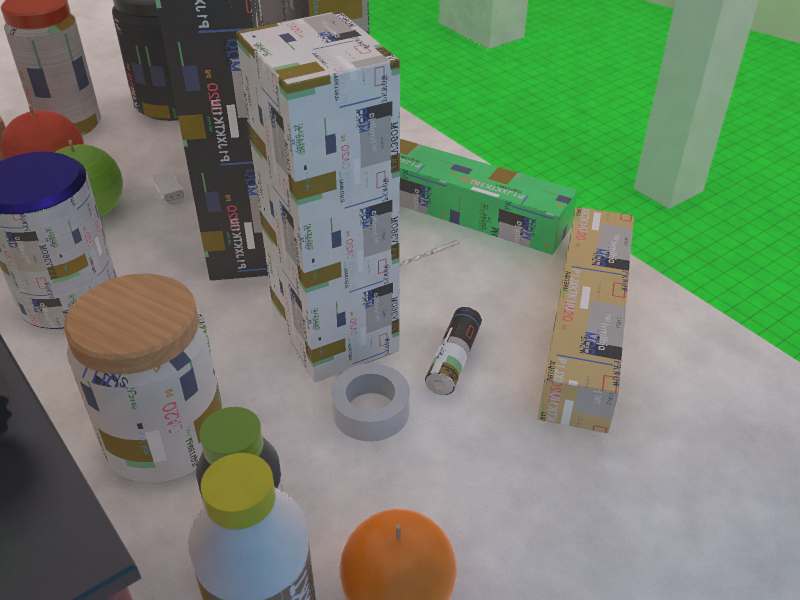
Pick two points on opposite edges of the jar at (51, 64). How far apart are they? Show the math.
Physical size ≈ 6.0 cm
Opposite edges: (19, 74), (84, 56)
Size in pixels = √((84 − 19)² + (74 − 56)²) = 67 px
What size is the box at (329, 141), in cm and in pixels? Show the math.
Physical size ≈ 23.0 cm
Opposite edges: (313, 16), (359, 364)
Size in pixels = √((359 − 313)² + (364 − 16)²) = 351 px
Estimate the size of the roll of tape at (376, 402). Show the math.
Physical size ≈ 4.9 cm
Opposite edges: (332, 402), (409, 402)
Size in pixels = 409 − 332 = 77 px
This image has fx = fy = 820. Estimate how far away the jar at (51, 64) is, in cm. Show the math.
Depth = focal length × physical size ÷ size in pixels = 820 × 6.0 ÷ 67 = 73.4 cm
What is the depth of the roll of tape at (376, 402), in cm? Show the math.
Depth = focal length × physical size ÷ size in pixels = 820 × 4.9 ÷ 77 = 52.2 cm
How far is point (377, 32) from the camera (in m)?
2.997
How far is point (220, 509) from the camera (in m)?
0.336
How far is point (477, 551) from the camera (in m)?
0.465
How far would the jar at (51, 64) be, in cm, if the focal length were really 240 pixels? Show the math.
Depth = focal length × physical size ÷ size in pixels = 240 × 6.0 ÷ 67 = 21.5 cm
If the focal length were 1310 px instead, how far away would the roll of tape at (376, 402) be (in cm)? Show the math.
Depth = focal length × physical size ÷ size in pixels = 1310 × 4.9 ÷ 77 = 83.4 cm
